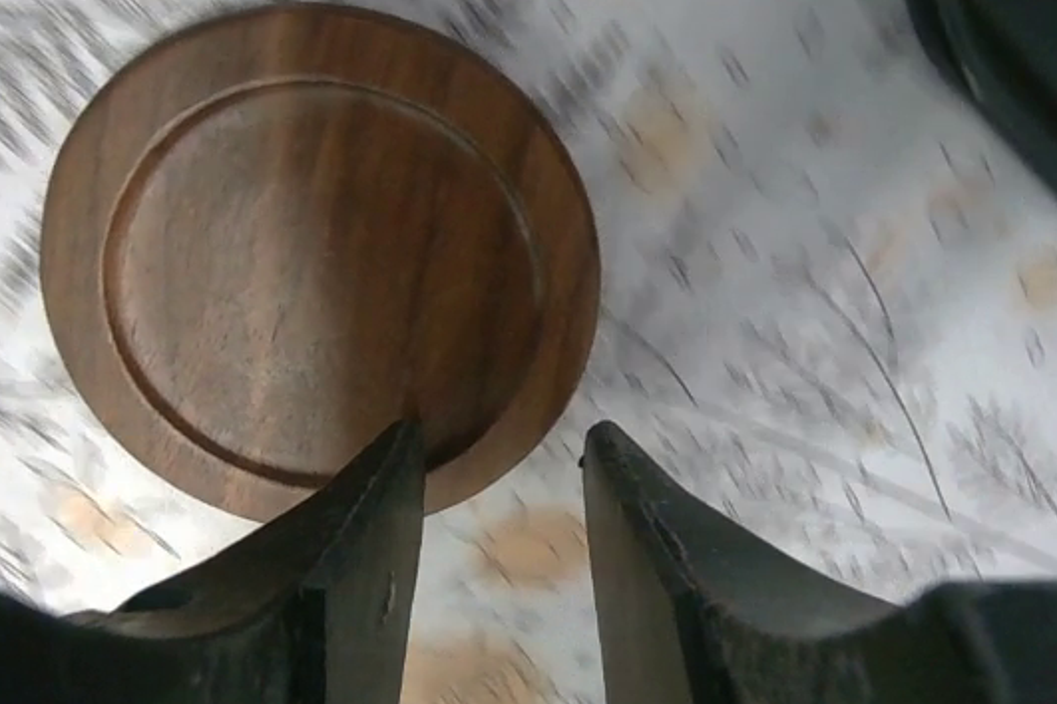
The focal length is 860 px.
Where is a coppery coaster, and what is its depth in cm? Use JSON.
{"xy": [321, 249], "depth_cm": 13.7}
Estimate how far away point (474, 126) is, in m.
0.13
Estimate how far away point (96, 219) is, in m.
0.13
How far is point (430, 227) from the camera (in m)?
0.14
